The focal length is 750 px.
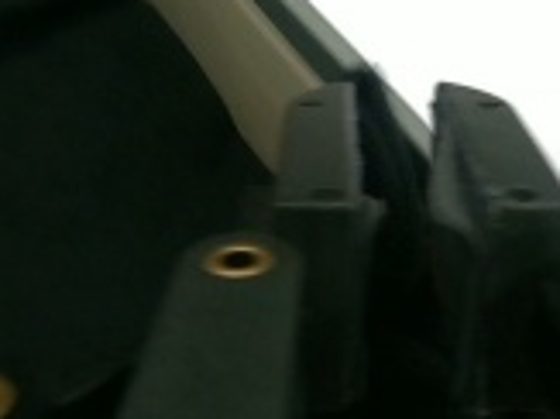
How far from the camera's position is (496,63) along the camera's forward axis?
25.5 cm

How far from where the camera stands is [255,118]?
20.6cm

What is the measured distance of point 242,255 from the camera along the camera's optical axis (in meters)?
0.080

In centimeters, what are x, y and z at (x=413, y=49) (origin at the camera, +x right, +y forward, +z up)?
(4.9, 26.3, 5.8)

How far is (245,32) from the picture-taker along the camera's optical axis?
6.96 inches

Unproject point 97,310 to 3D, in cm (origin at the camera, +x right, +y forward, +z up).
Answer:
(-4.6, 19.7, -2.6)

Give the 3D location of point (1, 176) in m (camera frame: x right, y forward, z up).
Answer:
(-0.080, 0.222, 0.010)

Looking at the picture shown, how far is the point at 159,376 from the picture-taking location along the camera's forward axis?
0.063m

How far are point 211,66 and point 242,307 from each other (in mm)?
159

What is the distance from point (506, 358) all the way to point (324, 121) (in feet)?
0.129

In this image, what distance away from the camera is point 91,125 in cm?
23.0

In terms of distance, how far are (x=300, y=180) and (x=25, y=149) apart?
0.524 ft

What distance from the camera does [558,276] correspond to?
0.076 meters

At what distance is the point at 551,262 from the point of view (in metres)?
0.080

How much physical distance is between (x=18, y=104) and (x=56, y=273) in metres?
0.065

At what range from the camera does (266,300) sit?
0.071 metres

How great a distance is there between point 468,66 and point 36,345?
16.4cm

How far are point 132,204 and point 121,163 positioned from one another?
0.048 feet
